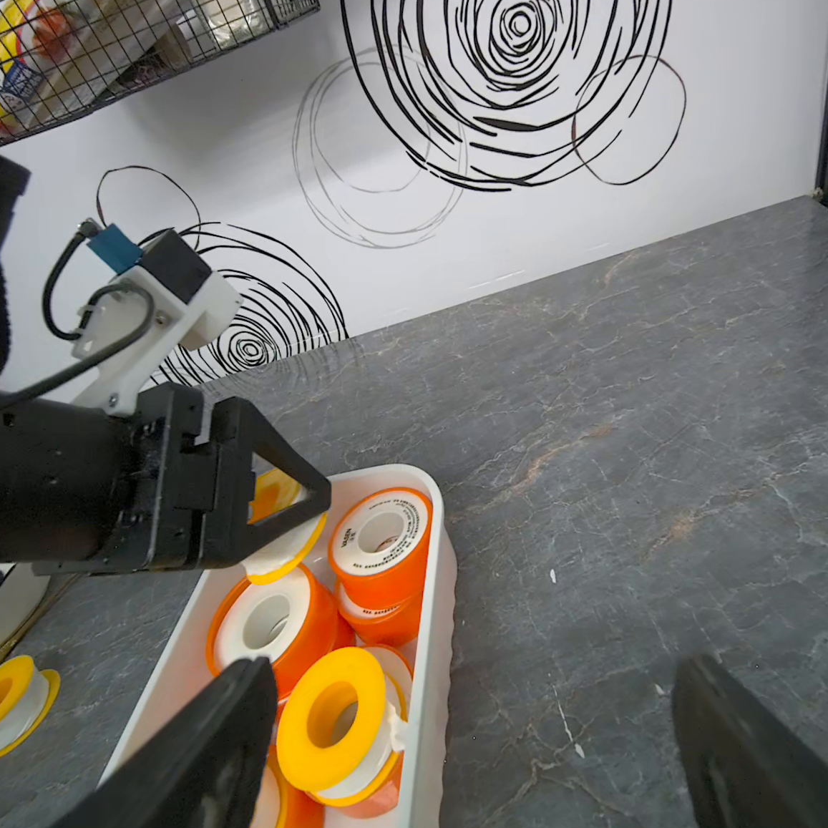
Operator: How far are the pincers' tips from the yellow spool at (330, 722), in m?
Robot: Estimated at 0.190 meters.
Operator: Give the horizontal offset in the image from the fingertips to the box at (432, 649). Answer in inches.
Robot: 0.8 inches to the left, approximately.
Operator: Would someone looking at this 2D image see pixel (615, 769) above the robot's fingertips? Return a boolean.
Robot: False.
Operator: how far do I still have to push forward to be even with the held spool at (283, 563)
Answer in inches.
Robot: 5.3 inches.
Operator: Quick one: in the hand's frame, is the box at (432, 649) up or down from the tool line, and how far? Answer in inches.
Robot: The up/down move of the end effector in its own frame that lines it up with the box at (432, 649) is 4.6 inches down.
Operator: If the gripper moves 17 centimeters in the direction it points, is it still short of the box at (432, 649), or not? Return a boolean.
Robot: False
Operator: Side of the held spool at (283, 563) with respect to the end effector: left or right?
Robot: I'd say left.
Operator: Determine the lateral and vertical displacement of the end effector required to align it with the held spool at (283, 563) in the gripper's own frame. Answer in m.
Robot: Move the gripper 0.104 meters to the left and 0.099 meters down.
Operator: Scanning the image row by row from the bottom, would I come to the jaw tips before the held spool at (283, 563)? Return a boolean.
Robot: True.
